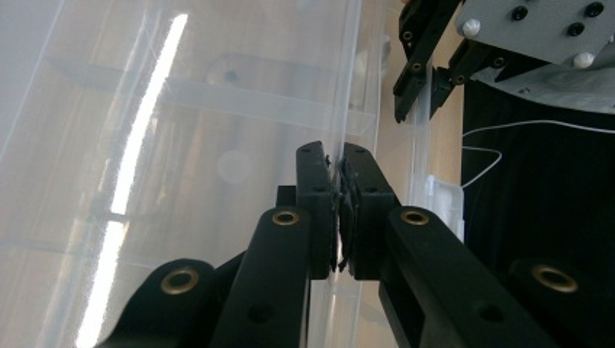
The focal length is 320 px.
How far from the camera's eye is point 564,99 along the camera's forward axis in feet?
1.00

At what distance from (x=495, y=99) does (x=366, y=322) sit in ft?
0.98

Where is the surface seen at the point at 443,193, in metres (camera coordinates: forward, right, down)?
(0.221, 0.095, 0.013)

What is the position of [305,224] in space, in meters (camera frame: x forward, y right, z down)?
(0.075, -0.001, 0.012)

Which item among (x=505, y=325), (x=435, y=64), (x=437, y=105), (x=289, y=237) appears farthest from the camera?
(x=435, y=64)

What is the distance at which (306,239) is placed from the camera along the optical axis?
0.227 feet

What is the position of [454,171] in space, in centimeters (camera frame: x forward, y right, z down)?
(30.1, 14.1, -0.2)

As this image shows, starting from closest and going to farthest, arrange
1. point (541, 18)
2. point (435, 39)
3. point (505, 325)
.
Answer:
point (505, 325) < point (541, 18) < point (435, 39)

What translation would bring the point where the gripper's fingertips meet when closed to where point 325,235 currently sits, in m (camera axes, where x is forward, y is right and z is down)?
(-0.026, -0.005, 0.010)

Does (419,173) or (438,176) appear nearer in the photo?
(419,173)

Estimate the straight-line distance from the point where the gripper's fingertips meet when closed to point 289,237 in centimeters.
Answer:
4.6

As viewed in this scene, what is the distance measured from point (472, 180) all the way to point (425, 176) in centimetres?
16.2

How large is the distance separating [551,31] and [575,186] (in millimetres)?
193

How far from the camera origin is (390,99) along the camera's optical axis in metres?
0.31

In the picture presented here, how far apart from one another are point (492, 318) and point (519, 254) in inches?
11.35

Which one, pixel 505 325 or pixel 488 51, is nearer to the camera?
pixel 505 325

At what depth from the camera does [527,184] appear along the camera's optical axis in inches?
11.59

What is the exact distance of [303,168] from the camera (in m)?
0.10

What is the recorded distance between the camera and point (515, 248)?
0.29 meters

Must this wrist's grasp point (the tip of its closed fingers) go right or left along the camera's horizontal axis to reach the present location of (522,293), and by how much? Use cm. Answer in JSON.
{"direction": "right", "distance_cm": 3.1}

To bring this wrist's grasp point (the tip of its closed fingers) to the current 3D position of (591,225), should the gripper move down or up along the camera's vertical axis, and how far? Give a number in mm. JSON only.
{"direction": "down", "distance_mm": 33}

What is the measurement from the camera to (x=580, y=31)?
13.1cm

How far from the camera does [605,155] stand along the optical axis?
0.25 m

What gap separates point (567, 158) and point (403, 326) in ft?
0.97

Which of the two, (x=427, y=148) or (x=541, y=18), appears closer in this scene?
(x=541, y=18)

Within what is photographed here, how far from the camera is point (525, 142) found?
12.18 inches

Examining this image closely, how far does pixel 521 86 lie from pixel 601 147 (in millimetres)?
139
